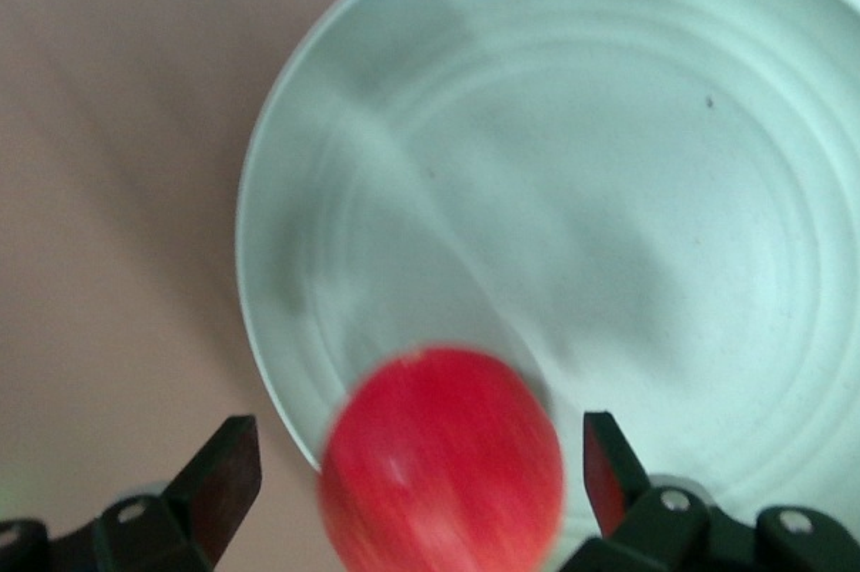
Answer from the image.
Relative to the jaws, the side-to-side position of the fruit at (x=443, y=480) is 0.7 cm right.
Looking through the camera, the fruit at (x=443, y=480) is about 13.4 cm away.
